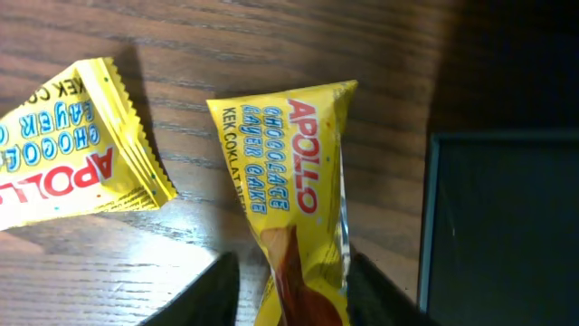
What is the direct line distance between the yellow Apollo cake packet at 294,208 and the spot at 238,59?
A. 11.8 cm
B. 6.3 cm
B. 6.3 cm

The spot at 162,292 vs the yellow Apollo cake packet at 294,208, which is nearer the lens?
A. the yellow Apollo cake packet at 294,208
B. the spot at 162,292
A. the yellow Apollo cake packet at 294,208

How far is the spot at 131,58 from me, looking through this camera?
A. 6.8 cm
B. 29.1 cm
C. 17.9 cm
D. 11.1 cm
D. 11.1 cm

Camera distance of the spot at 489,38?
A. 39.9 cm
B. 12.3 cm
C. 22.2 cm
B. 12.3 cm

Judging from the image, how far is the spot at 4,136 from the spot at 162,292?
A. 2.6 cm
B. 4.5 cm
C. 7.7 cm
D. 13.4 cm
C. 7.7 cm

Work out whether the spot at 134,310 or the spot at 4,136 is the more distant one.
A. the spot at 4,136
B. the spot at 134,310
B. the spot at 134,310

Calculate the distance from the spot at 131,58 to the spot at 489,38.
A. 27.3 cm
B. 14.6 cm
B. 14.6 cm

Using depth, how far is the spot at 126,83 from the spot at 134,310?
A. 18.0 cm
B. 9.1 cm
B. 9.1 cm

